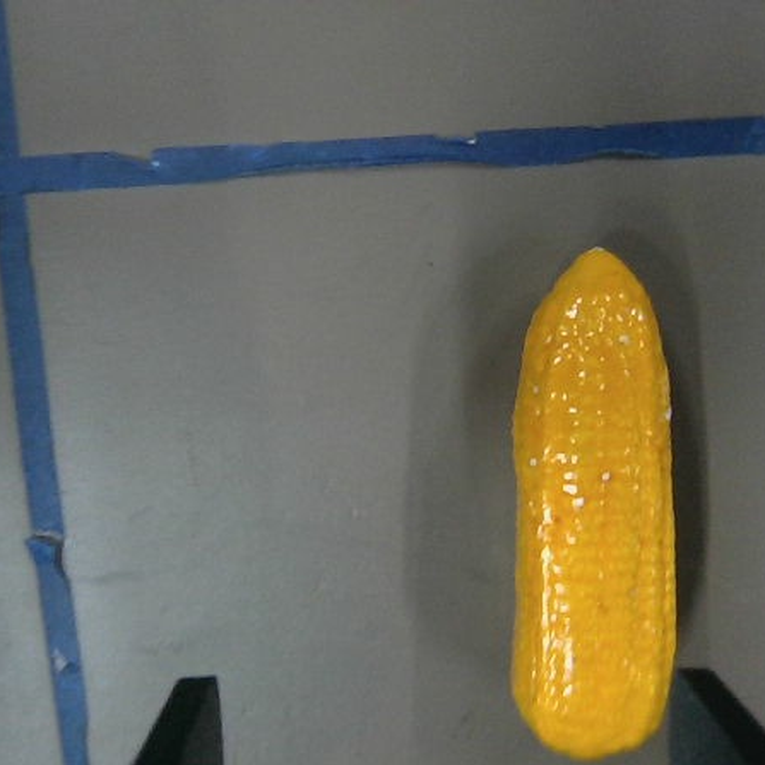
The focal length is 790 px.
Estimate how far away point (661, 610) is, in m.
0.20
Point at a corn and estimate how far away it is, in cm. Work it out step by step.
Position in the image: (593, 654)
Endpoints: (593, 757), (596, 249)
Size in pixels = sqrt((596 - 593)^2 + (757 - 249)^2) = 508 px
Real size: about 13.2 cm
Distance = focal length * real size / size in pixels = 790 * 13.2 / 508 = 20.5 cm
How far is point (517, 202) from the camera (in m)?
0.22
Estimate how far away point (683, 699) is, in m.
0.14
